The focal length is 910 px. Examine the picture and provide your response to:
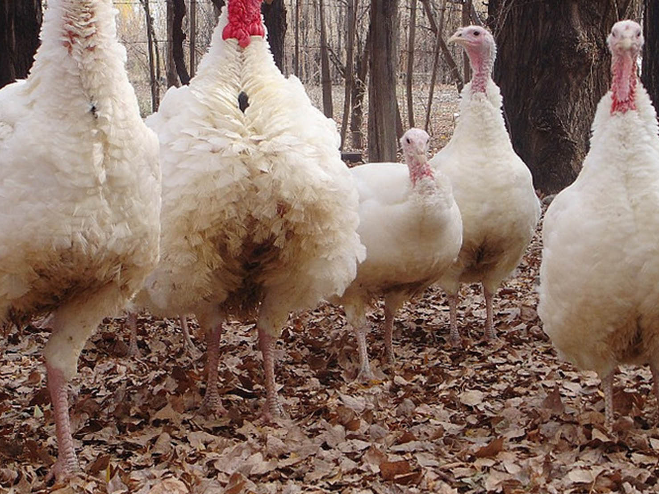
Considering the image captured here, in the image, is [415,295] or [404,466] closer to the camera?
[404,466]

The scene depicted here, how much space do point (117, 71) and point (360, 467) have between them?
1.99 m

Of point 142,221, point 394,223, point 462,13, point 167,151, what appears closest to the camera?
point 142,221

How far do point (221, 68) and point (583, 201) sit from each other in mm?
1868

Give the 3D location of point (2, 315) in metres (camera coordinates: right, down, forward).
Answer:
(-1.36, 0.29, 3.80)

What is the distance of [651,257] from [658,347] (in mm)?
555

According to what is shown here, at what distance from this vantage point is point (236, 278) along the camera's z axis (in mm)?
4609

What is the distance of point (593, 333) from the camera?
4249mm

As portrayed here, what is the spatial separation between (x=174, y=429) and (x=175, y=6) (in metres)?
6.00

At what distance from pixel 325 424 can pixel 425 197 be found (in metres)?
1.48

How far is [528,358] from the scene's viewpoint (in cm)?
580

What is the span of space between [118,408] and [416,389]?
165 centimetres

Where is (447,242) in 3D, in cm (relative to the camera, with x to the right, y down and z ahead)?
(71, -3, 550)

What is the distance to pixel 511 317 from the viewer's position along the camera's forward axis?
6.76 meters

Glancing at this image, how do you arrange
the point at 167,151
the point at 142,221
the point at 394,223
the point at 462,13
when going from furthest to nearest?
the point at 462,13, the point at 394,223, the point at 167,151, the point at 142,221

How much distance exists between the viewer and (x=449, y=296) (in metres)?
6.37

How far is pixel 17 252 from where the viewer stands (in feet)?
11.4

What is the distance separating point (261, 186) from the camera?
423 centimetres

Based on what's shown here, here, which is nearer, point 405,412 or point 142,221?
point 142,221

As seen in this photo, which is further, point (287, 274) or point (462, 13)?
point (462, 13)

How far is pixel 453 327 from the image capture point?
20.5ft

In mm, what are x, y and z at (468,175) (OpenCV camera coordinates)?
(919, -474, 6043)

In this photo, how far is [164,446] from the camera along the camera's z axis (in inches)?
169
